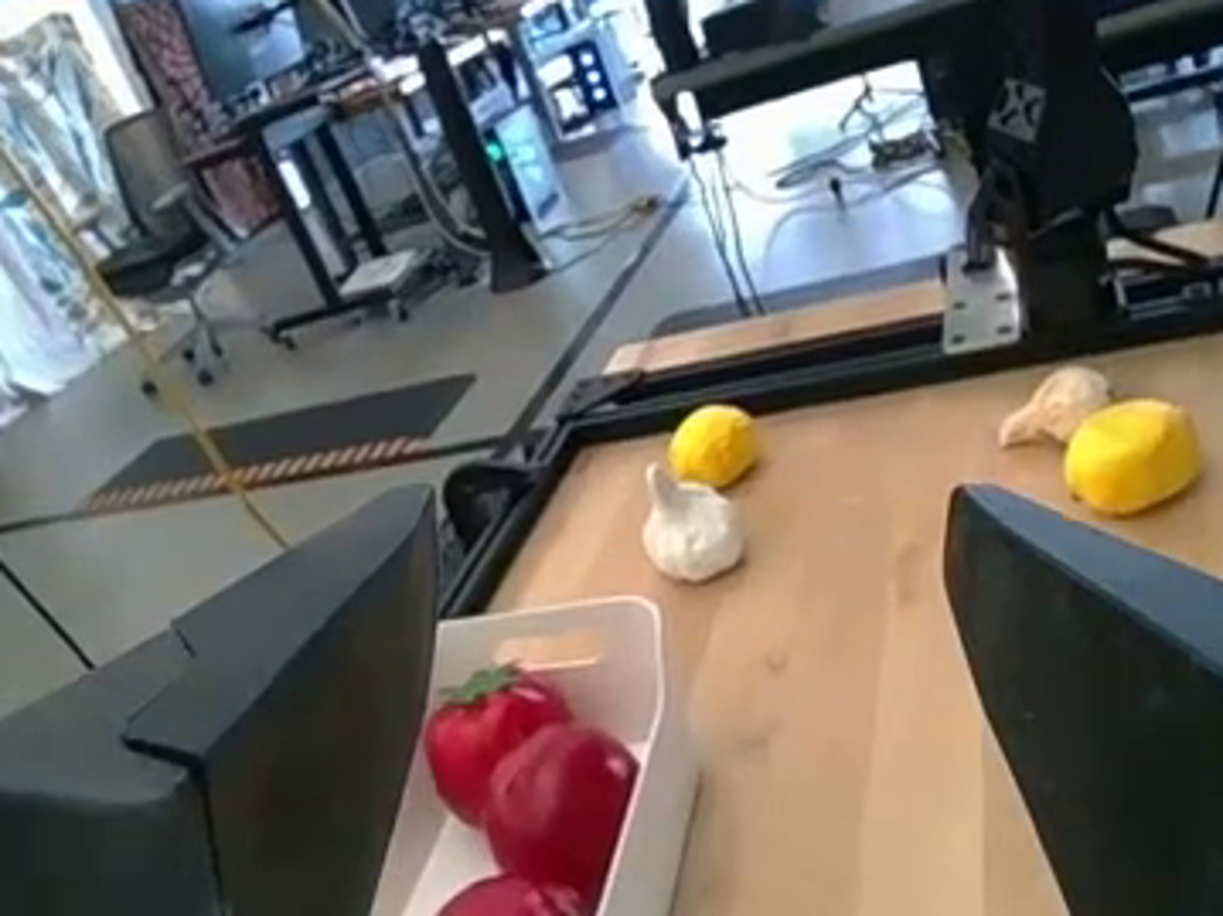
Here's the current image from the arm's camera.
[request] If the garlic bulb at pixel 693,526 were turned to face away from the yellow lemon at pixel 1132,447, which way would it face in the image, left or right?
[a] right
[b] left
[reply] [b]
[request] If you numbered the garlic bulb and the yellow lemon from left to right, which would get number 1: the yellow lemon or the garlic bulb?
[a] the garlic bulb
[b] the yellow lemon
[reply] [a]
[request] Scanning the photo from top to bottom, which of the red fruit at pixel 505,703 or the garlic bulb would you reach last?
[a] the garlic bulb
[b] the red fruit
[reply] [b]
